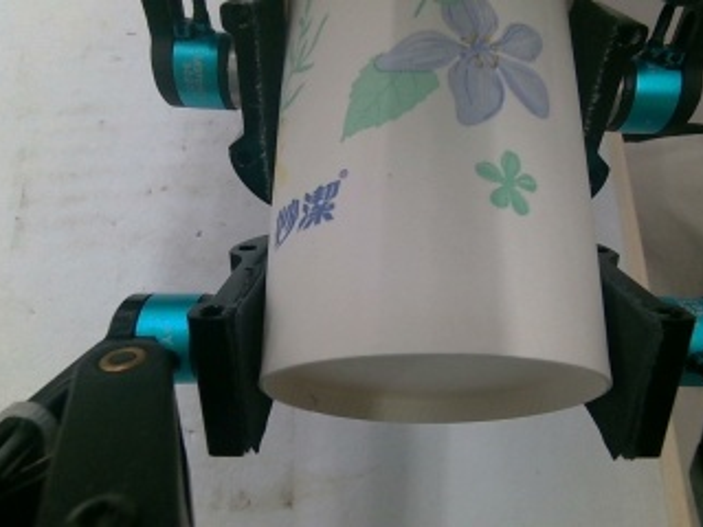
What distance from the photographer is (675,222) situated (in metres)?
0.380

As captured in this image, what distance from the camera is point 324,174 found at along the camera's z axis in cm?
6.2

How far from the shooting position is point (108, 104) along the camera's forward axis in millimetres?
228

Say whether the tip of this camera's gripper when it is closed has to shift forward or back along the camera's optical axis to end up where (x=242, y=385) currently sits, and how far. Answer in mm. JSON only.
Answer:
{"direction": "back", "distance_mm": 40}

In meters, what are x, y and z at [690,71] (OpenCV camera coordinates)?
(0.068, -0.039, 0.091)

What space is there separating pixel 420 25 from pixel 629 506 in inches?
7.46

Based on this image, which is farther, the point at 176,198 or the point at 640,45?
the point at 176,198

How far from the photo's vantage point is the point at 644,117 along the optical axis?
93 millimetres

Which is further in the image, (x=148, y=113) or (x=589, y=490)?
(x=148, y=113)

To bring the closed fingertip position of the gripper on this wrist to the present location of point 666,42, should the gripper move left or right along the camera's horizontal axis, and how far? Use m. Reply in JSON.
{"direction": "right", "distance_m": 0.054}

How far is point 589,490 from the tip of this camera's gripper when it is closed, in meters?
0.123

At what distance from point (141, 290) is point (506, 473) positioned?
6.39 inches

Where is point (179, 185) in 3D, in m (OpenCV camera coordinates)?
(-0.076, -0.035, 0.215)

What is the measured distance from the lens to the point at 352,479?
178 mm

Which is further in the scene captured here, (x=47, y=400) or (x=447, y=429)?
(x=447, y=429)

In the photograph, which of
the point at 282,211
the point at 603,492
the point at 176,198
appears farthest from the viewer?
the point at 176,198

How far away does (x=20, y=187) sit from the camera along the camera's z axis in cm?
21.7

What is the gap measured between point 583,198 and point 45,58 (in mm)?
264

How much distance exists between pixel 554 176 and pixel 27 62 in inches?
10.49

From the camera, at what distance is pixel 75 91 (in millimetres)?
231

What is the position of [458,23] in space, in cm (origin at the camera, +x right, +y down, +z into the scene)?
(1.4, -3.1, 6.0)

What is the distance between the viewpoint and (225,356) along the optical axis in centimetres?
7.1

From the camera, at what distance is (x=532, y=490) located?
0.573 feet

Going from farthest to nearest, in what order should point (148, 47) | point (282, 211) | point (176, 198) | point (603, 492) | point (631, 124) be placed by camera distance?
point (148, 47) > point (176, 198) > point (603, 492) > point (631, 124) > point (282, 211)

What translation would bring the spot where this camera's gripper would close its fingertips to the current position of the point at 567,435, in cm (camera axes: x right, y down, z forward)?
(6.8, 5.9, 6.6)

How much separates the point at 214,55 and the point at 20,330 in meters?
0.172

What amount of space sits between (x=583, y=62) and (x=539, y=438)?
147 millimetres
